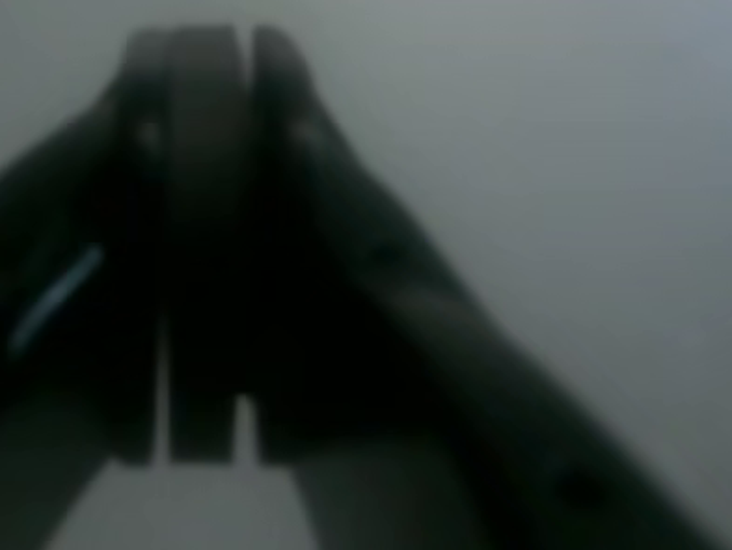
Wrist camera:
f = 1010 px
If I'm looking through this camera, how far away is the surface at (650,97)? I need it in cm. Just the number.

20.5

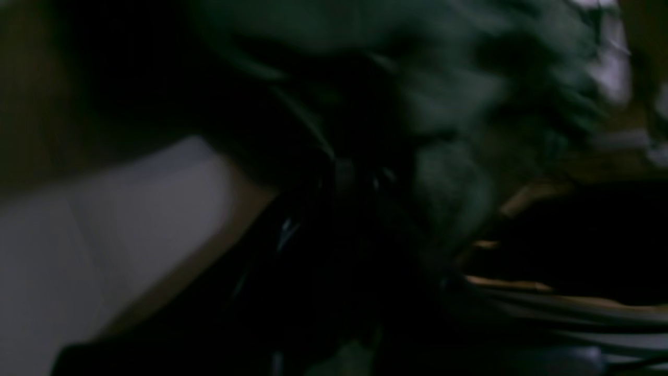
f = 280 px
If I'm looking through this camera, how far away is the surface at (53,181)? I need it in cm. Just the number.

7.6

